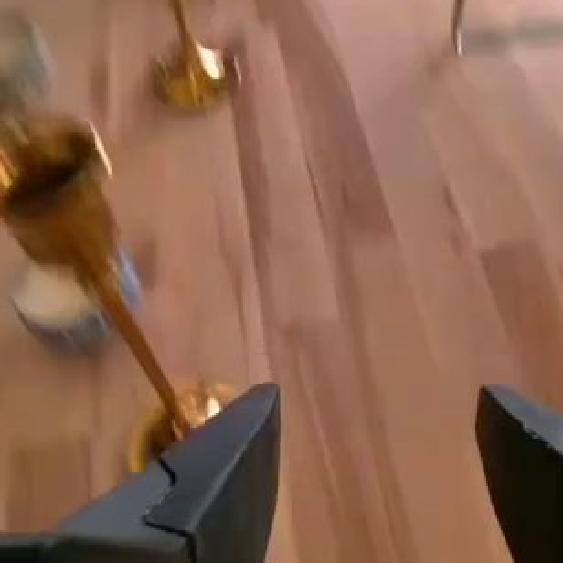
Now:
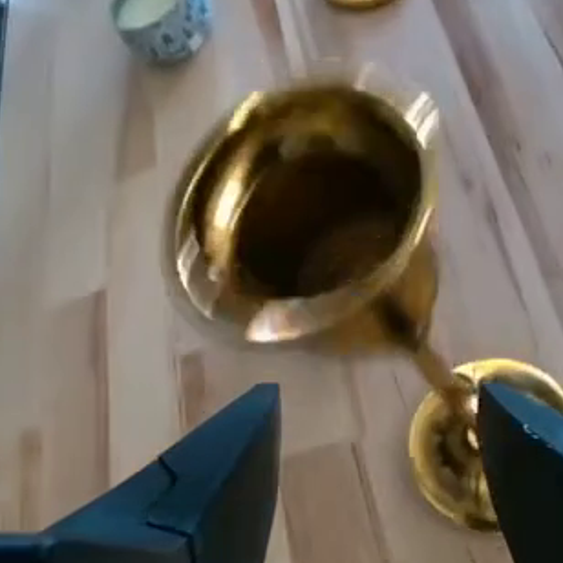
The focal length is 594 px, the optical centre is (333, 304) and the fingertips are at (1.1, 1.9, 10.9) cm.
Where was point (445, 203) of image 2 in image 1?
[205, 262]
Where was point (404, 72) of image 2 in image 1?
[200, 162]
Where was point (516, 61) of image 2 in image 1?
[281, 173]
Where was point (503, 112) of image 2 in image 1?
[263, 206]
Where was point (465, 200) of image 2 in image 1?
[222, 265]
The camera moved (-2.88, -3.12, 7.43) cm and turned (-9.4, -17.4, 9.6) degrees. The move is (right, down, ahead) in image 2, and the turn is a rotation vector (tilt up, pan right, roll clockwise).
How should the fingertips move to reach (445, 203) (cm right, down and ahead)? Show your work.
In image 1: (205, 262)
Lens distortion: small
With the camera's turn undone = (205, 262) rotated by (9.4, 17.4, -9.6) degrees = (373, 171)
Shift in x = 373 - 445 = -72 px
Pixels from centre = 373 - 333 = 40 px
Depth = (focal length · move right - pixels from centre · move ahead) / shift = (594 · (-2.88) - 40 · 7.43) / (-72) = (-1710.72 - 297.2) / (-72) = -2007.92 / (-72) = 27.9 cm
Right of the camera = (x - centre x) · depth / focal length = (445 - 333) · 27.9 / 594 = 5.3 cm
Down from the camera = (y - centre y) · depth / focal length = (203 - 304) · 27.9 / 594 = -4.7 cm
From the fingertips = (right, down, depth) - fingertips = (5.3, -4.7, 27.9) - (1.1, 1.9, 10.9) = (4.2, -6.6, 17.0) cm
Between the fingers? no
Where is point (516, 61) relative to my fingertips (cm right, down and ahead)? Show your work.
In image 1: (281, 173)
Lens distortion: small
With the camera's turn undone = (281, 173) rotated by (9.4, 17.4, -9.6) degrees = (434, 59)
Shift in x = 434 - 516 = -82 px
Pixels from centre = 434 - 333 = 101 px
Depth = (focal length · move right - pixels from centre · move ahead) / shift = (594 · (-2.88) - 101 · 7.43) / (-82) = (-1710.72 - 750.43) / (-82) = -2461.15 / (-82) = 30.0 cm
Right of the camera = (x - centre x) · depth / focal length = (516 - 333) · 30.0 / 594 = 9.2 cm
Down from the camera = (y - centre y) · depth / focal length = (61 - 304) · 30.0 / 594 = -12.3 cm
From the fingertips = (right, down, depth) - fingertips = (9.2, -12.3, 30.0) - (1.1, 1.9, 10.9) = (8.1, -14.2, 19.1) cm
Between the fingers? no
